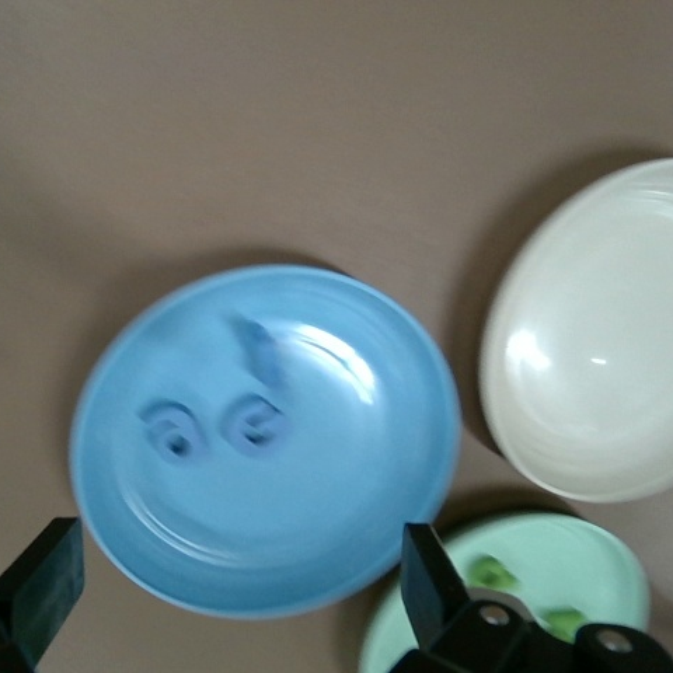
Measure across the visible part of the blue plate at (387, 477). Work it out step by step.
Actual size: about 19.6 cm
Edge pixels: (145, 589), (382, 294)
Apparent size = sqrt((382 - 145)^2 + (589 - 294)^2) = 378 px
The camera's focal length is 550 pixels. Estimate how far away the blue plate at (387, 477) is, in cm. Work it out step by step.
Depth = focal length * actual size / apparent size = 550 * 19.6 / 378 = 28.5 cm
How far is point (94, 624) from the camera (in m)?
0.315
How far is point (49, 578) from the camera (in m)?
0.129
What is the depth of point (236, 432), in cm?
28.3
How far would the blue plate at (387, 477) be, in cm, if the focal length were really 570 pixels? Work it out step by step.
Depth = focal length * actual size / apparent size = 570 * 19.6 / 378 = 29.6 cm
